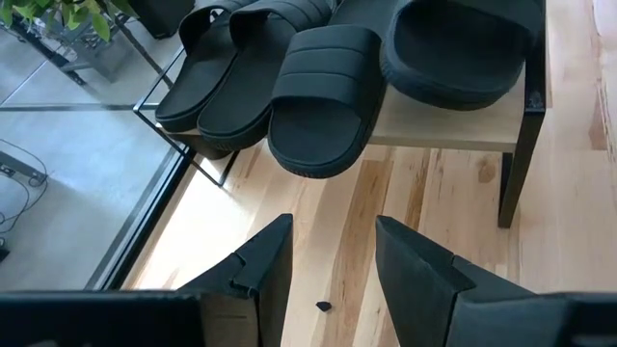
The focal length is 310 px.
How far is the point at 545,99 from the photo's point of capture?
0.194 m

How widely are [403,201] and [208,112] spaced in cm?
24.7

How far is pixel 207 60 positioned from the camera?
390 mm

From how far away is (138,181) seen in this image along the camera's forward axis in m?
1.975

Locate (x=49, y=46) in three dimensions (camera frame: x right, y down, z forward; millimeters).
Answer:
(-2639, -1310, 3123)

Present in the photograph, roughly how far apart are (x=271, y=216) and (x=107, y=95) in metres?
3.103

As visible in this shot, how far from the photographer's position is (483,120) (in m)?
0.232

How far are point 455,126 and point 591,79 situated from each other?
0.941ft

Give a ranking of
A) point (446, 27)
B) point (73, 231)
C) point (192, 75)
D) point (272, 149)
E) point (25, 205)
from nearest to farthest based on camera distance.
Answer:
point (446, 27), point (272, 149), point (192, 75), point (73, 231), point (25, 205)

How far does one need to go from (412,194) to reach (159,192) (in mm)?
412

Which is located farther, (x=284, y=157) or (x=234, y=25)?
(x=234, y=25)

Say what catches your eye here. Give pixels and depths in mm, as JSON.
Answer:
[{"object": "shelf", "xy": [453, 135], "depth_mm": 234}]

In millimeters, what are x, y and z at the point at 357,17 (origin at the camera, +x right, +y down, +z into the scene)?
(45, -154, 302)

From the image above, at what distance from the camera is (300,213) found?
1.403ft

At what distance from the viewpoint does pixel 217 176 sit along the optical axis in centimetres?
52.6

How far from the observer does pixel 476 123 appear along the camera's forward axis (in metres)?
0.232

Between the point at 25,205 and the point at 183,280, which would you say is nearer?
the point at 183,280

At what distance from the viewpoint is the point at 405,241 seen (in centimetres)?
8.2
